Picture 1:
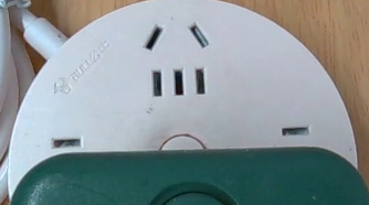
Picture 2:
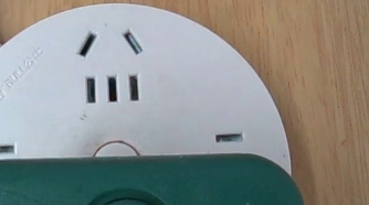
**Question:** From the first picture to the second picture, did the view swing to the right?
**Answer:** yes

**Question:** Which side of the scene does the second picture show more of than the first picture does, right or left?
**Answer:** right

